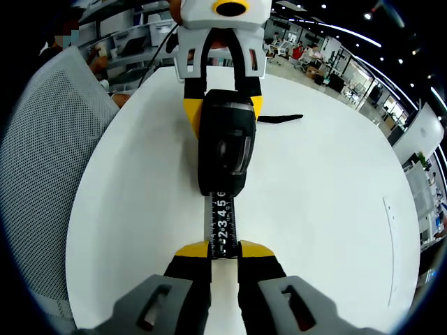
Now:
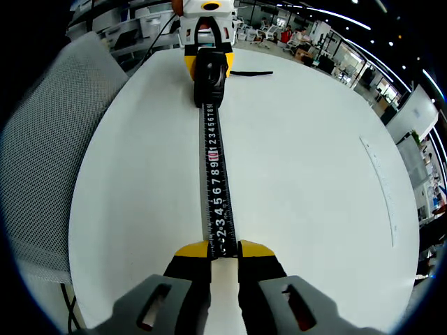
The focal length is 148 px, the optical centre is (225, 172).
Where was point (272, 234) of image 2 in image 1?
out of view
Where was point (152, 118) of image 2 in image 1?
[138, 209]
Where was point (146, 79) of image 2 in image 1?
[136, 119]
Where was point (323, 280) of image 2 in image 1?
out of view
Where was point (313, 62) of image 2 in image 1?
[324, 80]
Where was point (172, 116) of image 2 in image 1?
[167, 211]
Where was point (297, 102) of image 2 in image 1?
[331, 168]
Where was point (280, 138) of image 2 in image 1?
[310, 243]
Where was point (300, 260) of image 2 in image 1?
out of view
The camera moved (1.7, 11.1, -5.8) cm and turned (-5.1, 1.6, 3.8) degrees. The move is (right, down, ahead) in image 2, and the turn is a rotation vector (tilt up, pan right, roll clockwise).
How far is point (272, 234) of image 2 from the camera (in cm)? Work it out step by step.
In image 1: out of view, so can't triangulate
Depth by eye ≈ 13.6 cm
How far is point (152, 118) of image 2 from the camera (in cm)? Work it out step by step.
In image 1: (138, 209)
Lens distortion: too large to triangulate
Depth by eye ≈ 19.0 cm
